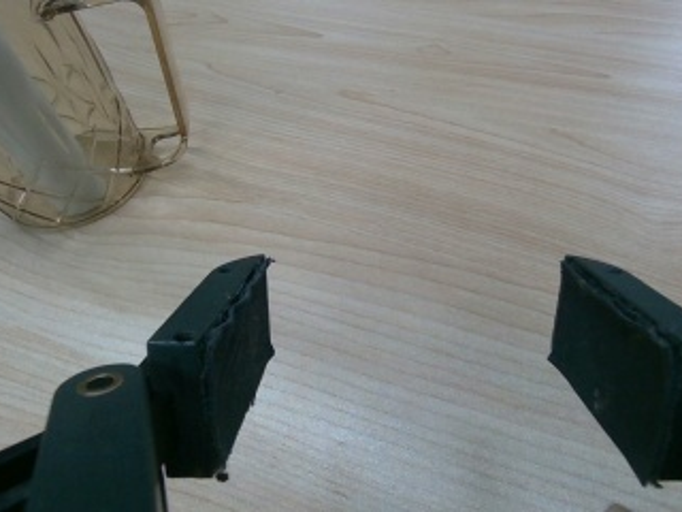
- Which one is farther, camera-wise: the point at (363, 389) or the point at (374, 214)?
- the point at (374, 214)
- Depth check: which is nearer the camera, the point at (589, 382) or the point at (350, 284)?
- the point at (589, 382)
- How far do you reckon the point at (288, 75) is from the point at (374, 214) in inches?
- 4.8 in
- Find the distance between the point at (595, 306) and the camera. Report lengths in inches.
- 3.3 in
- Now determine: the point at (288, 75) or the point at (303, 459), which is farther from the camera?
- the point at (288, 75)
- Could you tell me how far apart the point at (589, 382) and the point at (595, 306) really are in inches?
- 0.6 in
